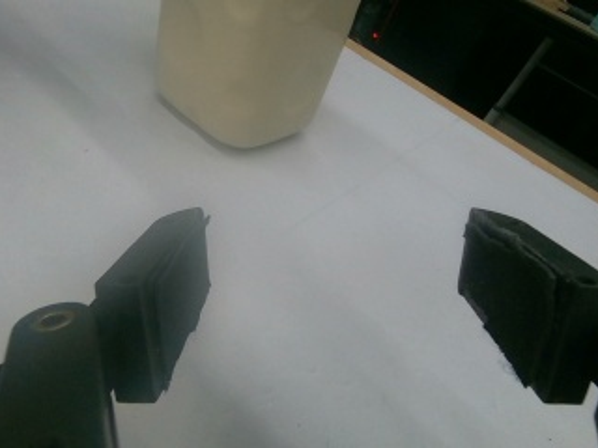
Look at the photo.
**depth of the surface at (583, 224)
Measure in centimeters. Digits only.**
31.5

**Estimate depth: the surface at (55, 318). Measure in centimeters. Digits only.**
6.6

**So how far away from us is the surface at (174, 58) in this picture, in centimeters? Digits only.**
21.3

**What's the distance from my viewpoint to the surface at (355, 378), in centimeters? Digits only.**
15.4

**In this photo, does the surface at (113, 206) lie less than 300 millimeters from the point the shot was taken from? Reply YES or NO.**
YES

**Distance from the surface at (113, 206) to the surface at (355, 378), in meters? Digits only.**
0.123

